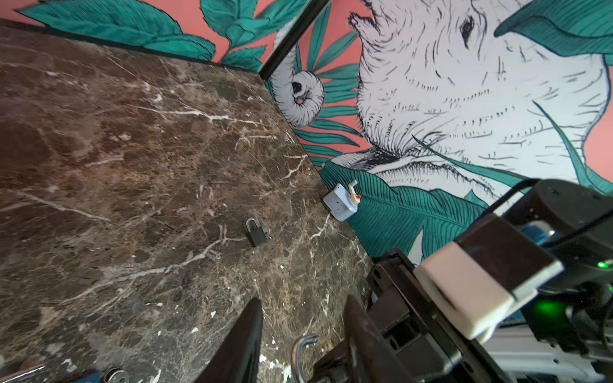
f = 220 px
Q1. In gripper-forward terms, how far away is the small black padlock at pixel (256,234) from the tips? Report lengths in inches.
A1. ~10.2 in

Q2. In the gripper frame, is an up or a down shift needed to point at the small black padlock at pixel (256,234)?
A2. down

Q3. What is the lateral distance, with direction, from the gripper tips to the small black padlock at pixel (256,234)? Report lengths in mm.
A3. left: 77 mm

